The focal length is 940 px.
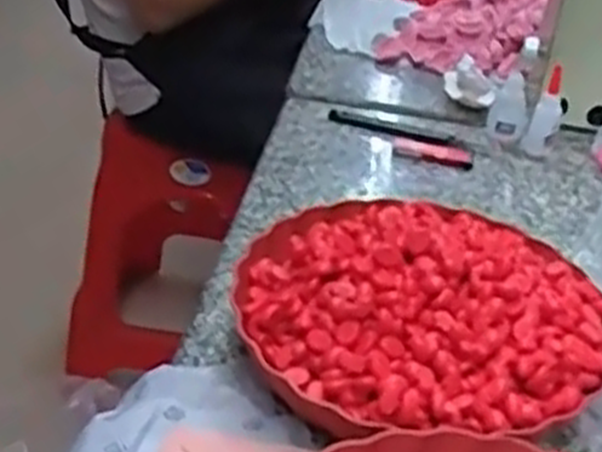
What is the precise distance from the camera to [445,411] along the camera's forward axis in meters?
0.51

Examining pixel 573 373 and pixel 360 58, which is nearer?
pixel 573 373

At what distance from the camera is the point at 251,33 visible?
1287 mm

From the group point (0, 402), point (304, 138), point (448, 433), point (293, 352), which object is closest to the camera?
point (448, 433)

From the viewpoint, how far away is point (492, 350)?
1.768 feet

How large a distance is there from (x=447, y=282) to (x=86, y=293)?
991 millimetres

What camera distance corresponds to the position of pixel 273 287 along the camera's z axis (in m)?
0.62

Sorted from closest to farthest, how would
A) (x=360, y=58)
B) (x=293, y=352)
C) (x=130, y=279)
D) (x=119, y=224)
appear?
1. (x=293, y=352)
2. (x=360, y=58)
3. (x=119, y=224)
4. (x=130, y=279)

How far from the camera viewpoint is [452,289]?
1.889ft

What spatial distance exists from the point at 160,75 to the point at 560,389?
33.70 inches

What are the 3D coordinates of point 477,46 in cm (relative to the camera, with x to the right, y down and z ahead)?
(19.6, -19.9, 104.2)

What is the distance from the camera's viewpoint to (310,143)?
872 mm

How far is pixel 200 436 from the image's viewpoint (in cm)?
54.5

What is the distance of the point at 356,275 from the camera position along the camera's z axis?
1.904ft

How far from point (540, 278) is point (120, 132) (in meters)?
0.85

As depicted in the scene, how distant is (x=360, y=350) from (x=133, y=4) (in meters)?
0.75

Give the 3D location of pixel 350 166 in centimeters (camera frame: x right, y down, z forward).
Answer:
(4.5, -5.4, 85.0)

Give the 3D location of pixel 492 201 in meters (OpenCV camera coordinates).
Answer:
(0.166, -0.021, 0.816)

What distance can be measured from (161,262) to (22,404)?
64.4 centimetres

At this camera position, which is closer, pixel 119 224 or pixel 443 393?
pixel 443 393

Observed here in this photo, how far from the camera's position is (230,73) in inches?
52.62

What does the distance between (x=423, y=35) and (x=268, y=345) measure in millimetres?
584

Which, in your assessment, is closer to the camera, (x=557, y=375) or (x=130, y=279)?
(x=557, y=375)
